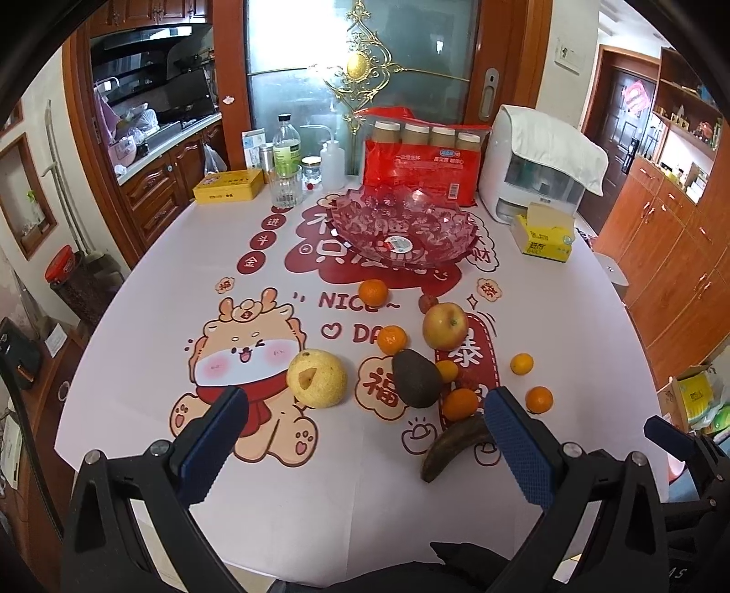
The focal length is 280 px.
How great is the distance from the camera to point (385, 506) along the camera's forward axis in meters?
0.254

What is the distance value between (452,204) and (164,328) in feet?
1.925

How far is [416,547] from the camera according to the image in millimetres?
221

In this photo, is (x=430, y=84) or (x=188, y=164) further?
(x=188, y=164)

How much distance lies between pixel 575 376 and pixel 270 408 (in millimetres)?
467

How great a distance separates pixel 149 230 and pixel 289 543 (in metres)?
1.602

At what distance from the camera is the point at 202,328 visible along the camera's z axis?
38.9 cm

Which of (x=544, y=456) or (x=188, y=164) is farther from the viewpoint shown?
(x=188, y=164)

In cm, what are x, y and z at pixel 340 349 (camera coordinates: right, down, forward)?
(-3.1, 5.5, 38.1)

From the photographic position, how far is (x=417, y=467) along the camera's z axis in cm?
28.4

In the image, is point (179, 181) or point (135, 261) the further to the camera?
point (179, 181)

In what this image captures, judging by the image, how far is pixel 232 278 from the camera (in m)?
0.458

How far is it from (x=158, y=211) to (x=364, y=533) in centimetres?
171.3

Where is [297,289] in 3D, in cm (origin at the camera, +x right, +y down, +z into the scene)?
(-10.7, -3.3, 44.8)

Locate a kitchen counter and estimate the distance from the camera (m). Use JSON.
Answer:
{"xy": [171, 143], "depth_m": 1.147}

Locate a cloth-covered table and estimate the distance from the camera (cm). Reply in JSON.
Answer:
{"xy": [137, 319], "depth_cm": 39.0}

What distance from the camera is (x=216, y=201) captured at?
63.1cm

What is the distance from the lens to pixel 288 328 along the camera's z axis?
39.8 cm

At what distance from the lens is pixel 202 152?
1476mm
